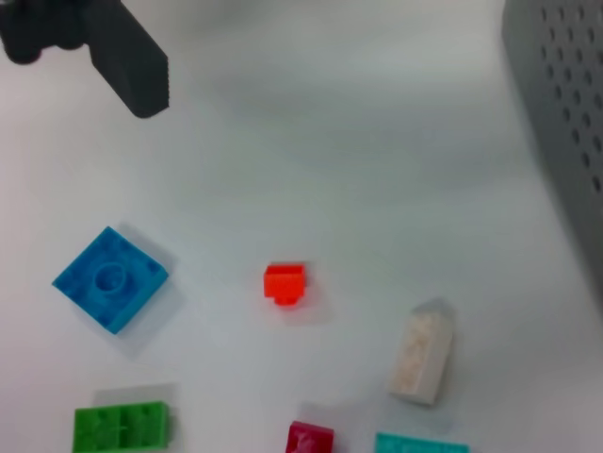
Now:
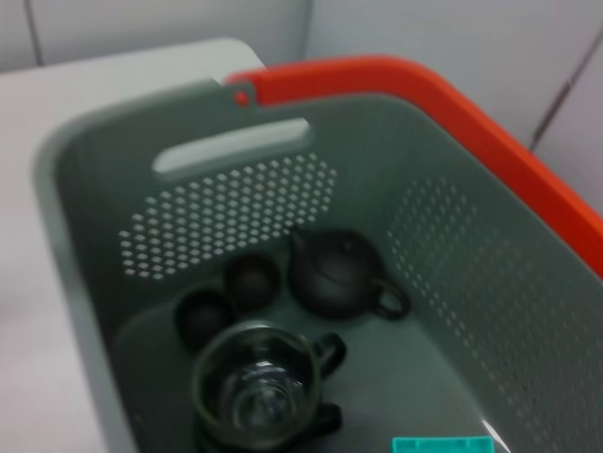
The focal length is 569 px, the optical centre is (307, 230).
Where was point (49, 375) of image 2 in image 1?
[396, 36]
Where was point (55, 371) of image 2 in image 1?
[403, 33]
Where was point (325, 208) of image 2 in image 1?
out of view
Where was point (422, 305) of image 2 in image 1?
out of view
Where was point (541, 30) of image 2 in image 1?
out of view
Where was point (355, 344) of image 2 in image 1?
out of view
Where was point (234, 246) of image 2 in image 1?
out of view
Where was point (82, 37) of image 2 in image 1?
out of view
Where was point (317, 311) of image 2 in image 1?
out of view
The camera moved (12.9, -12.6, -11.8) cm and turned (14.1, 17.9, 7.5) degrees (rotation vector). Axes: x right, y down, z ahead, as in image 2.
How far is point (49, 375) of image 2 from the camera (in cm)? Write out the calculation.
In image 1: (396, 36)
Lens distortion: small
Without the rotation = (396, 36) rotated by (-14.1, -17.9, -7.5) degrees = (200, 185)
Shift in y = 185 - 375 = -190 px
Pixels from centre = 185 - 230 = -45 px
Depth = (focal length × move down - pixels from centre × move ahead) / shift = (569 × (-12.6) - (-45) × (-11.8)) / (-190) = (-7169.4 - 531) / (-190) = -7700.4 / (-190) = 40.5 cm
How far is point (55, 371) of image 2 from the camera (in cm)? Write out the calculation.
In image 1: (403, 33)
Lens distortion: small
Without the rotation = (403, 33) rotated by (-14.1, -17.9, -7.5) degrees = (207, 182)
Shift in y = 182 - 371 = -189 px
Pixels from centre = 182 - 230 = -48 px
Depth = (focal length × move down - pixels from centre × move ahead) / shift = (569 × (-12.6) - (-48) × (-11.8)) / (-189) = (-7169.4 - 566.4) / (-189) = -7735.8 / (-189) = 40.9 cm
